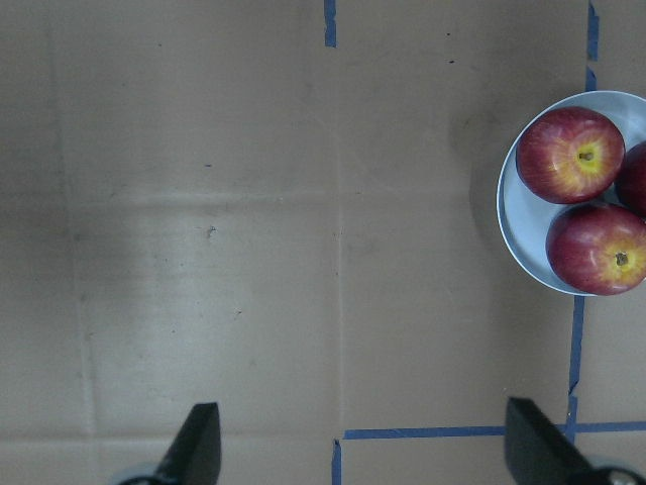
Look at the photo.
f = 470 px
how far between the surface at column 370, row 397 and the surface at column 612, row 41
(Unit: cm) Roughly is fine. Digits only.

40

Tell me the distance between the camera and the surface at column 488, row 381. (Unit: cm) Roughly is fine. Digits only.

46

Calculate the distance from the surface at column 167, row 326 to the surface at column 442, row 72. (Unit: cm) Roughly is fine. Digits only.

35

Checking: how far is the surface at column 488, row 381 from the surface at column 3, row 351, in cm? Roughly is fine. Digits only.

48

Compute the depth of the surface at column 3, row 351 in camera coordinates. (Unit: cm) Roughly is fine. Digits only.

45

